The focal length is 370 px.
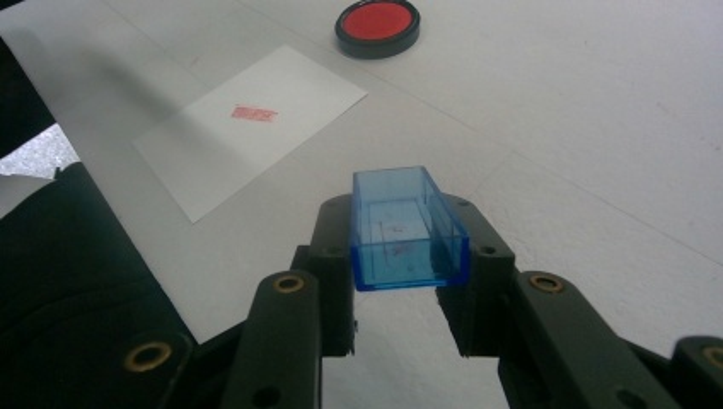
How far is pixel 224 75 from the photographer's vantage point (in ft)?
1.001

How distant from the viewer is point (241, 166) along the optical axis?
0.808 ft

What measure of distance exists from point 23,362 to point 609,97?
0.369 metres

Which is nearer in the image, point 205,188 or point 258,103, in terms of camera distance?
point 205,188

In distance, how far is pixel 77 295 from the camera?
211 millimetres

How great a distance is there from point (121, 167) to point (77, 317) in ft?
0.351

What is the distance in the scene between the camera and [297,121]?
26.3 centimetres

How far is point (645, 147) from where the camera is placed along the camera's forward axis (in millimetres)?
211

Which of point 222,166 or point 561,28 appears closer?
point 222,166

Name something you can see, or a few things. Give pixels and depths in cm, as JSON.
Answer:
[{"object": "dark sleeve", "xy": [77, 288], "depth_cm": 21.4}, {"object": "white paper sheet", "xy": [251, 128], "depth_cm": 26.5}]

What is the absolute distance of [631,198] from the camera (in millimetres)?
194

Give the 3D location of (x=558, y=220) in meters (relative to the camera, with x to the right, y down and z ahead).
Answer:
(0.104, 0.009, 0.193)

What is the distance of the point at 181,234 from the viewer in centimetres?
22.3

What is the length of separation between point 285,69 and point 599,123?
0.227m

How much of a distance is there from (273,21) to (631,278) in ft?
1.104

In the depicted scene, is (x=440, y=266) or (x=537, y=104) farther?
(x=537, y=104)

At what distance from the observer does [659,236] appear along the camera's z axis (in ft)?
0.595

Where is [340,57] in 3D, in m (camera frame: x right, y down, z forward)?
(-0.017, -0.118, 0.297)
